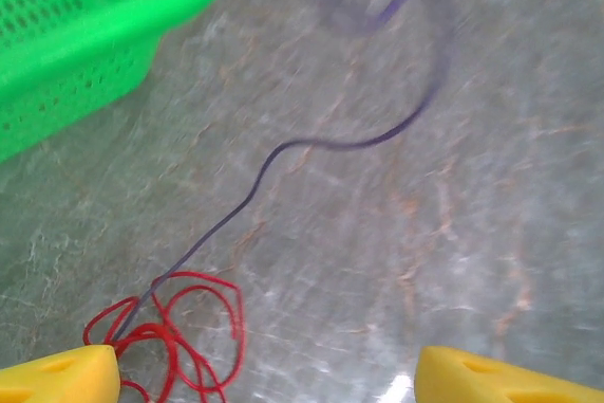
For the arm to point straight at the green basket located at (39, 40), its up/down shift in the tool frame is 6.4cm up.
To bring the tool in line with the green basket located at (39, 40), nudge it left.
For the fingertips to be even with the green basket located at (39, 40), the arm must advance 6.0cm.
